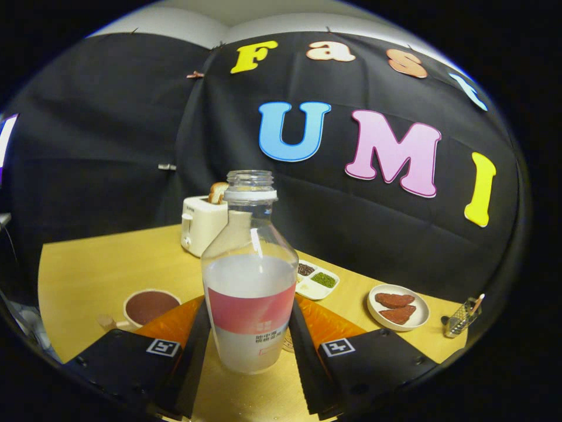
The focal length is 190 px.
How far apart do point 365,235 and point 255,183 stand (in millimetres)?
604

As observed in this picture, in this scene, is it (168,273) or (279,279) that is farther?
(168,273)

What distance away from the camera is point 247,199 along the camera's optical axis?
0.323ft

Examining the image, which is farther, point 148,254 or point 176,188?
point 176,188

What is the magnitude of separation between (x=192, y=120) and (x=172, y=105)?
0.616 feet

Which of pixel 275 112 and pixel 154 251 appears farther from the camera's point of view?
pixel 275 112

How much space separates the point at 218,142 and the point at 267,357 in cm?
98.5

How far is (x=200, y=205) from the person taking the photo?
0.483 metres

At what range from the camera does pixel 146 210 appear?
907mm

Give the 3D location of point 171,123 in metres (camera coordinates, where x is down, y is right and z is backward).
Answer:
(-0.608, -0.619, -0.885)

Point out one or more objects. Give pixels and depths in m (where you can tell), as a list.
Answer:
- clear plastic bottle [250, 275]
- yellow table [84, 275]
- divided white dish [317, 280]: 0.455 m
- white cup [149, 307]
- white plate [398, 307]: 0.346 m
- small metal grater [461, 320]

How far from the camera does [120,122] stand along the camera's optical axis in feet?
2.089

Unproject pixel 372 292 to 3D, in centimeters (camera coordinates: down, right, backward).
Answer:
(22.5, 23.5, -40.0)

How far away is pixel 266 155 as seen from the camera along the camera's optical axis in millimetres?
778

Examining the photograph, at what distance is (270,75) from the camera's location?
702mm

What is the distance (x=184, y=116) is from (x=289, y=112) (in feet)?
2.230

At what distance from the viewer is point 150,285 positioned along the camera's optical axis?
1.049 feet

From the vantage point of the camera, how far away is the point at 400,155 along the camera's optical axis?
1.708ft
